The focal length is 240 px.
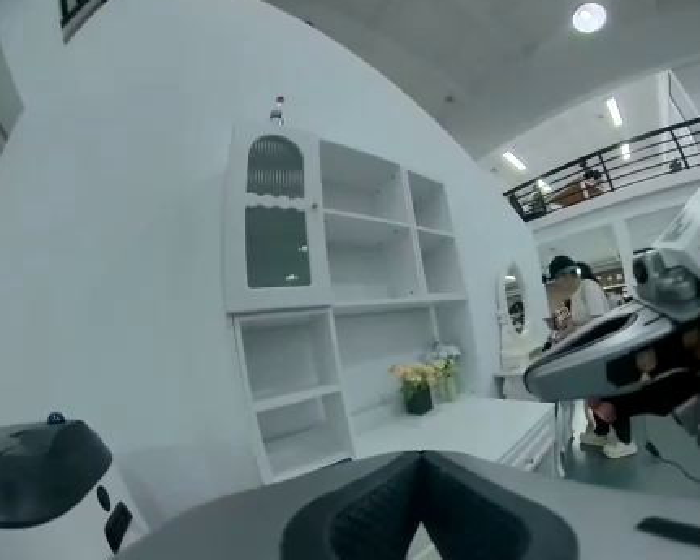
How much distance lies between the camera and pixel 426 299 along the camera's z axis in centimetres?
98.0

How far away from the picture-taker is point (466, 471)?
6.6cm

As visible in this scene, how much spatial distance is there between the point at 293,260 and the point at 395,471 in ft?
2.385

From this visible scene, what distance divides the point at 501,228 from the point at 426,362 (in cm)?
164.9

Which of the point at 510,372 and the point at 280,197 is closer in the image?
the point at 280,197

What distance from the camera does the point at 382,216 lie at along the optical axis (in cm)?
122.6

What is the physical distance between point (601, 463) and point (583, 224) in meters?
3.786

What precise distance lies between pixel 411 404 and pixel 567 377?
3.291 ft

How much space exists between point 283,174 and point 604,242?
17.838 feet

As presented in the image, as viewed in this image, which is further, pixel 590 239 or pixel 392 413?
pixel 590 239

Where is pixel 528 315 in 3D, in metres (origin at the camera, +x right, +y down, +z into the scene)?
(1.542, 0.268, 1.747)

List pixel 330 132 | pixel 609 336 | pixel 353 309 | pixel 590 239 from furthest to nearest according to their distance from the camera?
1. pixel 590 239
2. pixel 330 132
3. pixel 353 309
4. pixel 609 336

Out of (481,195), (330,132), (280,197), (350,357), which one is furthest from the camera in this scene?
(481,195)

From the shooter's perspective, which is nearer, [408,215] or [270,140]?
[270,140]

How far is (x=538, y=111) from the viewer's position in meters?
3.394

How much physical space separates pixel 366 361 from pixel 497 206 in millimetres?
1919

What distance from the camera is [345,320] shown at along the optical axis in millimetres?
1071

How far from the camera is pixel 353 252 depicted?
1167 mm

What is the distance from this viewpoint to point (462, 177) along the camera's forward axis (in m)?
1.802

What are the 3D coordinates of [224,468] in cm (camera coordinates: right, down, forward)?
(-48.2, 62.4, 70.1)

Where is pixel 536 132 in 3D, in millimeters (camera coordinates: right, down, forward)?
(3521, -3258, 3834)

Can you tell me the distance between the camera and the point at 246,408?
0.608m

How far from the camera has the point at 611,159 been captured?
8.115ft
